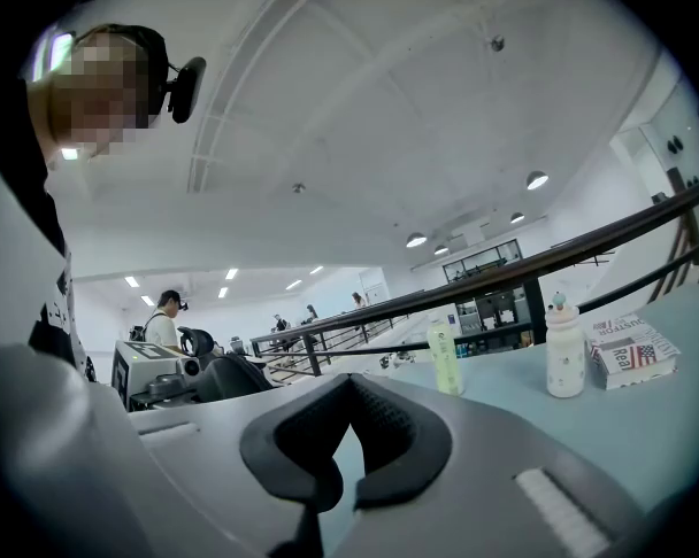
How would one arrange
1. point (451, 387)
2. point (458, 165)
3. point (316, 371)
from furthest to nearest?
point (458, 165)
point (316, 371)
point (451, 387)

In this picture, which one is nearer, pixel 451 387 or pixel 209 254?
pixel 451 387

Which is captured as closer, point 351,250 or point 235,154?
point 235,154

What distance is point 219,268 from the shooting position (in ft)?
7.676

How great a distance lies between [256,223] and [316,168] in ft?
4.790

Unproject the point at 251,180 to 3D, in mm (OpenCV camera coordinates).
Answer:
(-1712, -1731, 2622)

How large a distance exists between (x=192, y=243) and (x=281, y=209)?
1722mm

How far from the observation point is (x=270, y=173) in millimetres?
2656

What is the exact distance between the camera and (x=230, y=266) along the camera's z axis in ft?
8.104

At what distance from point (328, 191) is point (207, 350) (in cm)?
360.1

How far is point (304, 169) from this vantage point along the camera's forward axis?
280.9cm

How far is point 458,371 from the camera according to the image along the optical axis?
1.186 ft

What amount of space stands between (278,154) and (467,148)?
365.5 centimetres

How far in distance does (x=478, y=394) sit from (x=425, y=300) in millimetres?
431

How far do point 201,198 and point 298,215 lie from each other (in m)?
1.829

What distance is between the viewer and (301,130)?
2.081 m

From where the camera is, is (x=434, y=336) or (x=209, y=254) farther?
(x=209, y=254)

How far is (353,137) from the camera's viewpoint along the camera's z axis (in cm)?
241.7

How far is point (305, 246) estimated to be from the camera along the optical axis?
3537mm

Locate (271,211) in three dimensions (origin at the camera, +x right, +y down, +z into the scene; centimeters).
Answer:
(-147.5, -129.0, 308.1)

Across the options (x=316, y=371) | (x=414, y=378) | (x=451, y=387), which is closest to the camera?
(x=451, y=387)

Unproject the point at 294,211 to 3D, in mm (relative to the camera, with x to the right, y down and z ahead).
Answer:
(-1130, -1400, 3434)

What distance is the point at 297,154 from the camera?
2.467m
